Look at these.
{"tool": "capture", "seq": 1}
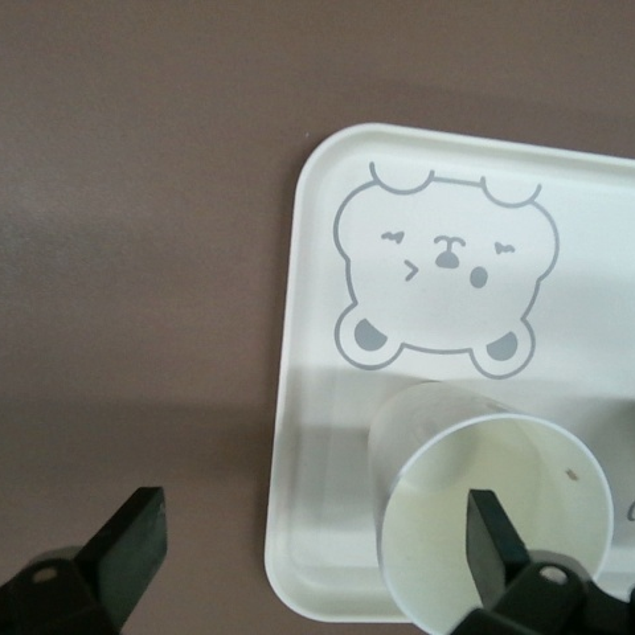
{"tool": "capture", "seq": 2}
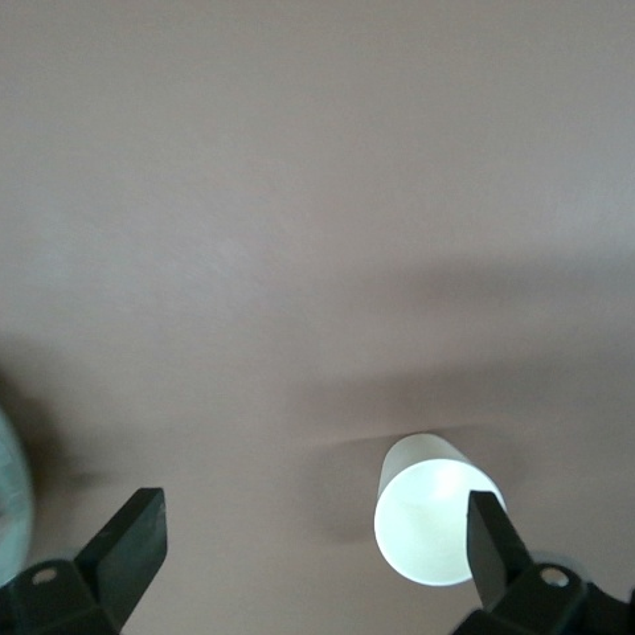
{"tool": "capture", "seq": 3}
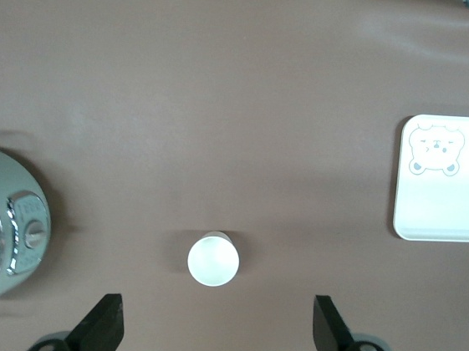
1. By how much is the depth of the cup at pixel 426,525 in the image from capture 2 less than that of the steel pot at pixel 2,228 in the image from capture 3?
0.116 metres
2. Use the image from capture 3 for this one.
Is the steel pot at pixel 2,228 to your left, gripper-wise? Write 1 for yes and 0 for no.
1
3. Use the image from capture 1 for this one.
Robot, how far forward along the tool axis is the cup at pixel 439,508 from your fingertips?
0.066 metres
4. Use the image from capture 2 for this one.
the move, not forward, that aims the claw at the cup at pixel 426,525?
right: 0.057 metres, then down: 0.072 metres
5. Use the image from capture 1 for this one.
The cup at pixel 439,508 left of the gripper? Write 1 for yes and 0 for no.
0
